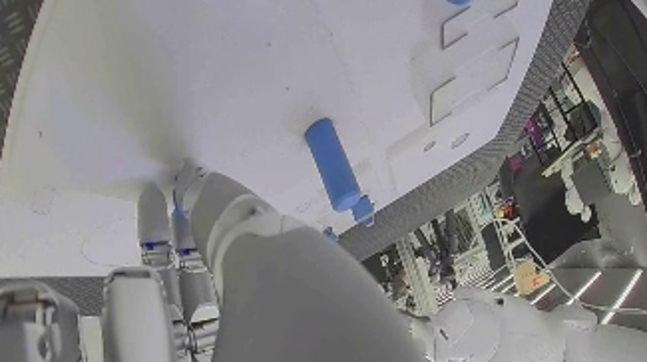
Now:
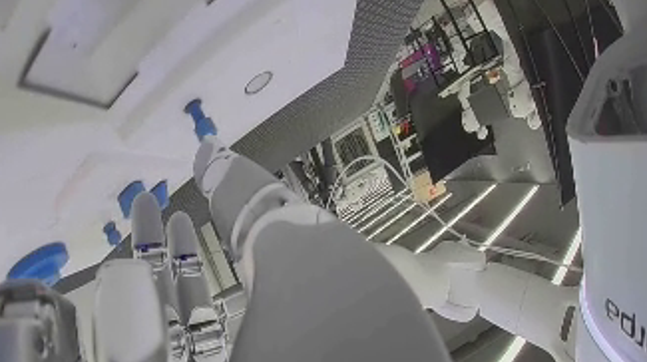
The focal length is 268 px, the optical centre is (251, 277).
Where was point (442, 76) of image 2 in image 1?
[545, 154]
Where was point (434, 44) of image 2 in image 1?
[536, 120]
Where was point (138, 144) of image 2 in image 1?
[391, 164]
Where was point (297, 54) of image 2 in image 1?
[480, 126]
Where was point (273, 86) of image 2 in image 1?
[460, 147]
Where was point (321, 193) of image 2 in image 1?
[444, 262]
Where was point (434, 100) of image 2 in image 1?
[538, 180]
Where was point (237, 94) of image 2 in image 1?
[446, 147]
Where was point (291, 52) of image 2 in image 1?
[479, 124]
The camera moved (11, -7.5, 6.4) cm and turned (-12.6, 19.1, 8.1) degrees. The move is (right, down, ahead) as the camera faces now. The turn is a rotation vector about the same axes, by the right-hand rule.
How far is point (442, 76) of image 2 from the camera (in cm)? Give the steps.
In image 1: (545, 154)
Lens distortion: too large to triangulate
Depth ≈ 174.1 cm
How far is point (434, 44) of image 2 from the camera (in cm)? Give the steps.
In image 1: (536, 120)
Lens distortion: too large to triangulate
Depth ≈ 174.4 cm
